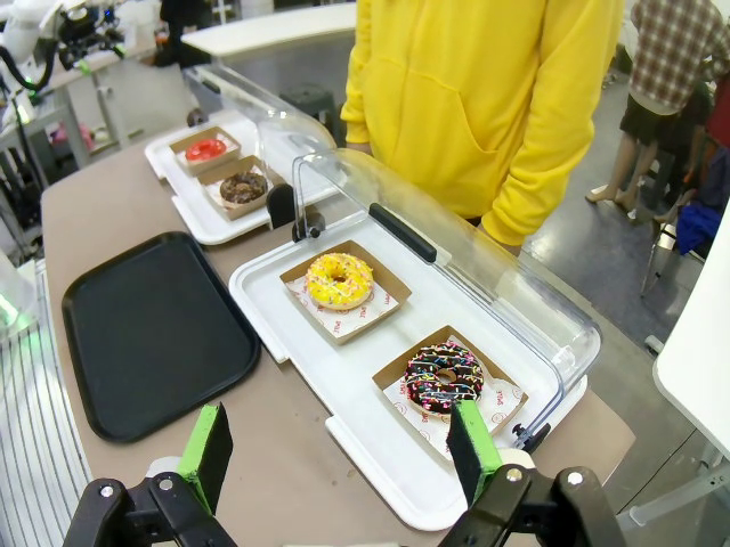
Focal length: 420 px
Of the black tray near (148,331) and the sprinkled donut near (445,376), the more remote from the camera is the black tray.
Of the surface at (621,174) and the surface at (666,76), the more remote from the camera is the surface at (621,174).
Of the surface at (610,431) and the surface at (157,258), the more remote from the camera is the surface at (157,258).
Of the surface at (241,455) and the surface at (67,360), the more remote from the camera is the surface at (67,360).
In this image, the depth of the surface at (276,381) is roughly 529 mm.
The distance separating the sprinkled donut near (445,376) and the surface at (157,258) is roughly 526 mm.
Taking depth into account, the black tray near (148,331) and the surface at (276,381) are 229 mm apart.
